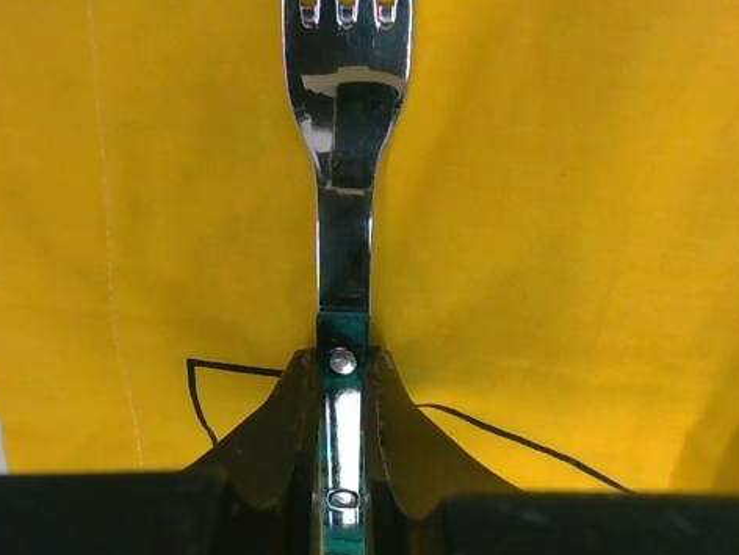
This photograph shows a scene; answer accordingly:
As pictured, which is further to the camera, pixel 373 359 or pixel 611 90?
pixel 373 359

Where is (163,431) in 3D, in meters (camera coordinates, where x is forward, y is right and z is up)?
(0.163, -0.056, -0.042)

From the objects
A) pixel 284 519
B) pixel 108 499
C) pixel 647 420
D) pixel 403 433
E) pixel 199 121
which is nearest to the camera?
pixel 108 499

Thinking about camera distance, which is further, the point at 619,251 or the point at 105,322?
the point at 105,322

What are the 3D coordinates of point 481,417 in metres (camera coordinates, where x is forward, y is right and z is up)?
(0.150, 0.027, -0.034)

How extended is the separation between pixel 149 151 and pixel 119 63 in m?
0.018

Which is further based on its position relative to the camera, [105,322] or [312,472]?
[105,322]

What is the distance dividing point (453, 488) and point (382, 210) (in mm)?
68

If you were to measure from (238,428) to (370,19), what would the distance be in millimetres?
72

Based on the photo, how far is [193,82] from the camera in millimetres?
117

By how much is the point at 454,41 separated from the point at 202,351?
0.298 ft

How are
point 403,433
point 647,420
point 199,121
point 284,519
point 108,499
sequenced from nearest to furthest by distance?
point 108,499
point 284,519
point 403,433
point 199,121
point 647,420

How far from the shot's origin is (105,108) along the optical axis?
0.121m

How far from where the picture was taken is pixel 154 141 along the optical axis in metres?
0.123

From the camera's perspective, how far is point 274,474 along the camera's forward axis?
76 mm

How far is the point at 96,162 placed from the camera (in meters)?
0.127

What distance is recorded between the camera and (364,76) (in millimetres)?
110

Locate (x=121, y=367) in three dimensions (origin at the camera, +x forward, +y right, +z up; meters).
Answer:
(0.154, -0.064, -0.023)

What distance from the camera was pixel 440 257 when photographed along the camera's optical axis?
0.131 meters

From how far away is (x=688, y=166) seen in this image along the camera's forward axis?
0.383ft

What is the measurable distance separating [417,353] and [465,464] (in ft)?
0.206

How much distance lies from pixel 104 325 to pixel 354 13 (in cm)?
9.5

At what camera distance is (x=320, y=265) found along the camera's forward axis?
0.128 m
